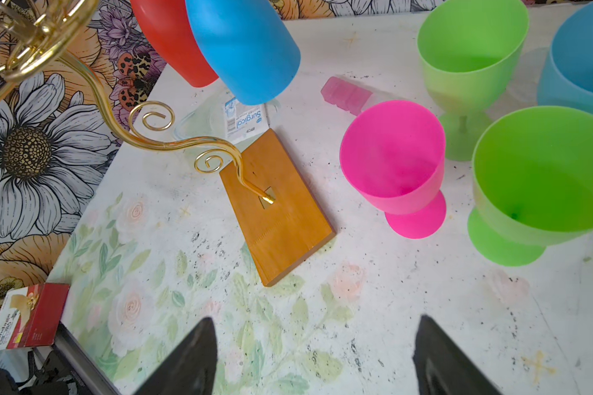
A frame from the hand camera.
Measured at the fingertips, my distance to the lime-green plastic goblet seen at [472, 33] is 12 inches.
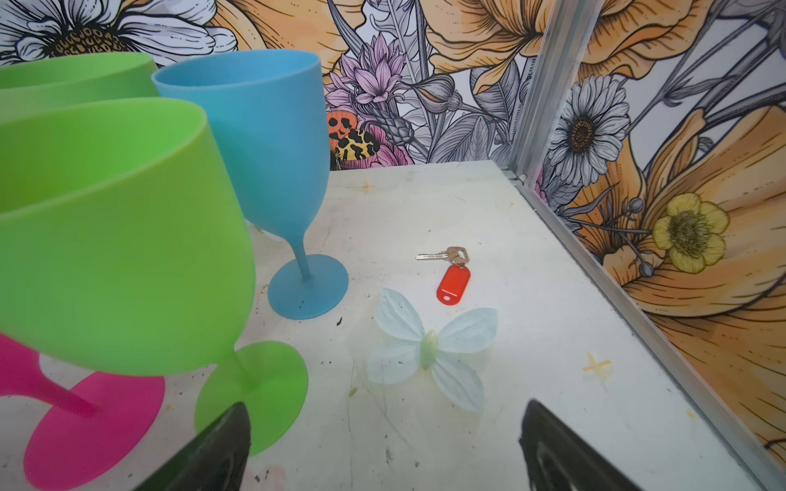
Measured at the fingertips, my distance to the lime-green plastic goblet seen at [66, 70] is 11 inches.
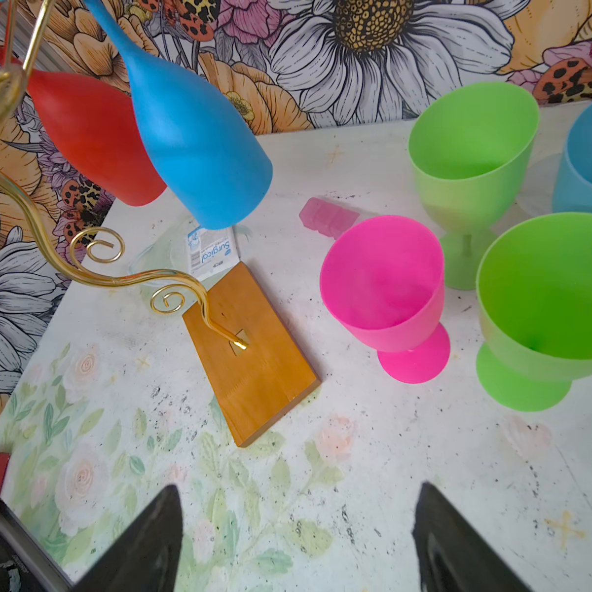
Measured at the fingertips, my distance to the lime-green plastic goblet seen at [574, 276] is 9 inches.
